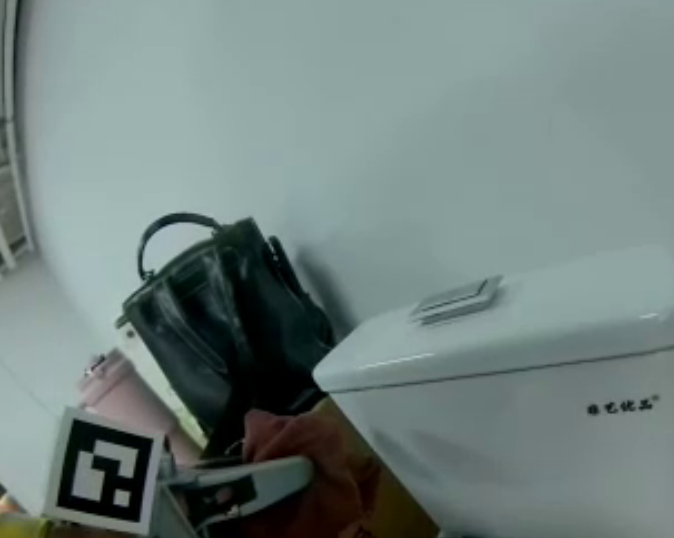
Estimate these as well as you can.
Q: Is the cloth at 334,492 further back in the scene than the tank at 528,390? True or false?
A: True
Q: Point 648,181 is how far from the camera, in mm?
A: Around 242 mm
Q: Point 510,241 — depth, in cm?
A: Around 36.6 cm
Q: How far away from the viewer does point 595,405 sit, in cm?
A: Around 15.6 cm
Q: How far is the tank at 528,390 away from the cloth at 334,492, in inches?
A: Around 7.2 in
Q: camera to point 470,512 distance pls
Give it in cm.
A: Around 29.9 cm
